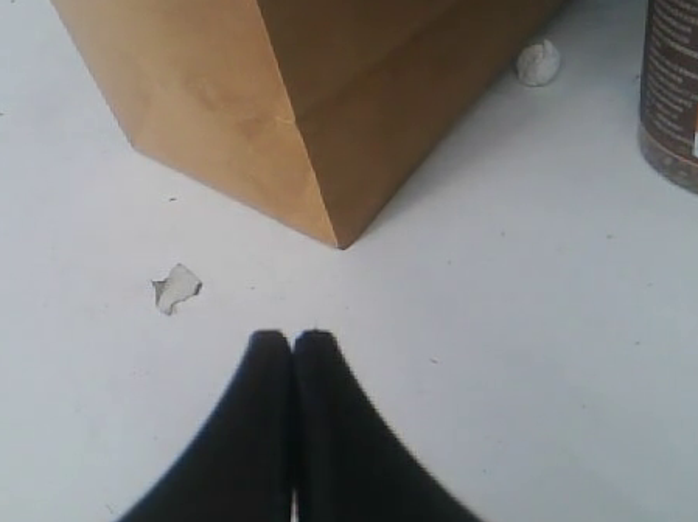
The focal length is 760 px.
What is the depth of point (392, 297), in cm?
29.3
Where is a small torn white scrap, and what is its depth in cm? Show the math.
Position in the image: (181, 286)
Opposite edges: (155, 303), (194, 274)
Apparent span = √((194 - 155)² + (303 - 274)²) = 49 px
Actual span ≈ 2.0 cm
Depth = focal length × actual span / apparent span = 760 × 2.0 / 49 = 31.0 cm
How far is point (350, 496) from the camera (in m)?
0.07
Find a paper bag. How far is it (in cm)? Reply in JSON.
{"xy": [288, 14], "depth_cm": 23.8}
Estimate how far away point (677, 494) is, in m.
0.22
